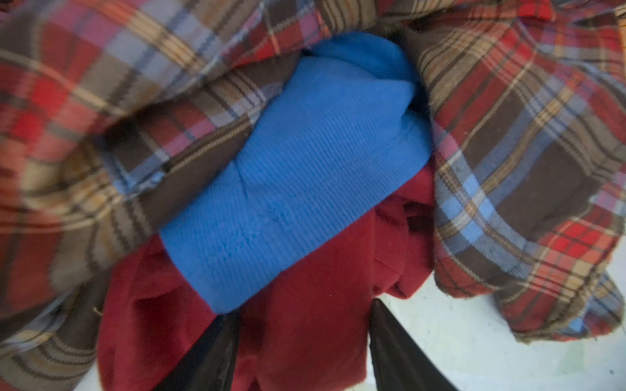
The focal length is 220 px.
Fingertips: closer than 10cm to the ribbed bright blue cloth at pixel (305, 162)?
Yes.
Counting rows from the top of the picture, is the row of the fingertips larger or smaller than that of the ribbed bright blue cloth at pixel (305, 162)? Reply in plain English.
The row number is larger for the fingertips.
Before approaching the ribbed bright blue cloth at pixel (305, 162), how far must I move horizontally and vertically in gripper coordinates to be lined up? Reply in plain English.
To line the gripper up with the ribbed bright blue cloth at pixel (305, 162) in its own frame, it should move 0.001m right and 0.060m up.
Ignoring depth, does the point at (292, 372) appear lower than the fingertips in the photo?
Yes.
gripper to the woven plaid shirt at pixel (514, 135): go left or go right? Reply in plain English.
To reach the woven plaid shirt at pixel (514, 135), the hand has to go right.
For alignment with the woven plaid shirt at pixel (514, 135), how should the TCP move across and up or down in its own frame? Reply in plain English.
To center the woven plaid shirt at pixel (514, 135) on the tool axis, the gripper moves 0.095m right and 0.063m up.
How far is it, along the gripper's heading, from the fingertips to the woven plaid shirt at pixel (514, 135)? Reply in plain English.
Along where the gripper points, the separation between its tips and the woven plaid shirt at pixel (514, 135) is 0.036m.
